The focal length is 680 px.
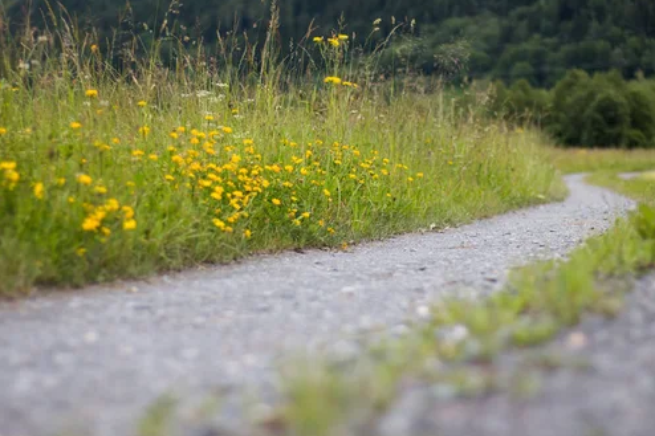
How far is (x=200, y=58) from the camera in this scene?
8021 millimetres

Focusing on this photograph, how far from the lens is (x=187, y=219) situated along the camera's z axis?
5.92 metres

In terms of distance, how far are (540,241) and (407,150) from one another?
343 centimetres

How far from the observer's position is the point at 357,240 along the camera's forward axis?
7870mm

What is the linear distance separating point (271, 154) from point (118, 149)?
2.09 meters

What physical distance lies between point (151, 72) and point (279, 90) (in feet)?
6.02

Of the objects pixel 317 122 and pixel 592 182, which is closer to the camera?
pixel 317 122

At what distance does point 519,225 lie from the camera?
9756mm

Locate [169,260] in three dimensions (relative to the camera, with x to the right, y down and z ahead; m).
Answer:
(-1.28, 0.34, 5.55)

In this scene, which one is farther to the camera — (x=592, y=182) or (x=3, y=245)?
(x=592, y=182)

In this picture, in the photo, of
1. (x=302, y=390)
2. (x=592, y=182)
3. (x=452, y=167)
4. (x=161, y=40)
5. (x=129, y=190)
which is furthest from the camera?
(x=592, y=182)

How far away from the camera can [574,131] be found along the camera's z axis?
6818cm

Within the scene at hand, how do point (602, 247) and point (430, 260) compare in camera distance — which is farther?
point (430, 260)

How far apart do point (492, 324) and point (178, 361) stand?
1.50 meters

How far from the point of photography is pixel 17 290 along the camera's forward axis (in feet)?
14.9

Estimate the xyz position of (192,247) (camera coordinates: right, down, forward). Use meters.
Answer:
(-1.16, 0.25, 5.90)

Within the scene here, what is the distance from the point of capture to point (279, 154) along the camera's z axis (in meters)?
7.88

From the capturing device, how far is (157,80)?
296 inches

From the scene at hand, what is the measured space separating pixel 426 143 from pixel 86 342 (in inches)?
342

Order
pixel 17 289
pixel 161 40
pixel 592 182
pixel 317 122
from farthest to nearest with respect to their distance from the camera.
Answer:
pixel 592 182, pixel 317 122, pixel 161 40, pixel 17 289

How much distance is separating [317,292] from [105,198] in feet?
6.12

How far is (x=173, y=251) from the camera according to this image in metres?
5.71

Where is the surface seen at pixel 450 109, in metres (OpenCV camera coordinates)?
(2.35, -2.09, 13.08)
